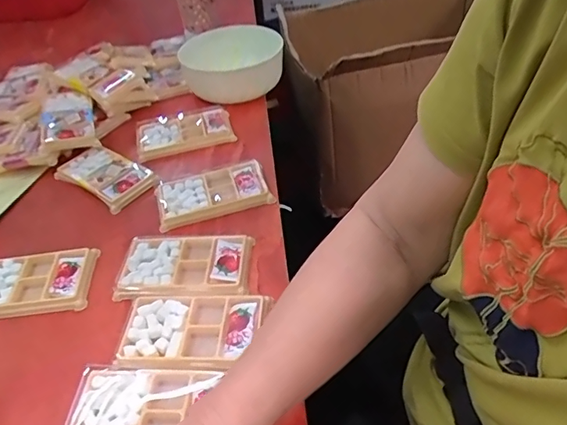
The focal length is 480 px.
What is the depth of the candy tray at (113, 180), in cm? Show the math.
Endpoints: (54, 173), (158, 181)
Real size ≈ 13.7 cm
Size in pixels = √((158 − 54)² + (181 − 173)²) = 104 px
Distance = focal length × real size ÷ size in pixels = 480 × 13.7 ÷ 104 = 63.2 cm
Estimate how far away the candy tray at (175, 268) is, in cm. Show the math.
Endpoints: (120, 269), (249, 266)
Real size ≈ 13.5 cm
Size in pixels = √((249 − 120)² + (269 − 266)²) = 129 px
Distance = focal length × real size ÷ size in pixels = 480 × 13.5 ÷ 129 = 50.2 cm
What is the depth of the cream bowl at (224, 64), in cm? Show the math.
Endpoints: (177, 57), (283, 57)
Real size ≈ 17.2 cm
Size in pixels = 283 − 177 = 106 px
Distance = focal length × real size ÷ size in pixels = 480 × 17.2 ÷ 106 = 77.9 cm
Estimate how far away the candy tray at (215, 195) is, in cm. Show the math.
Endpoints: (158, 209), (265, 180)
Real size ≈ 13.6 cm
Size in pixels = √((265 − 158)² + (209 − 180)²) = 111 px
Distance = focal length × real size ÷ size in pixels = 480 × 13.6 ÷ 111 = 58.8 cm
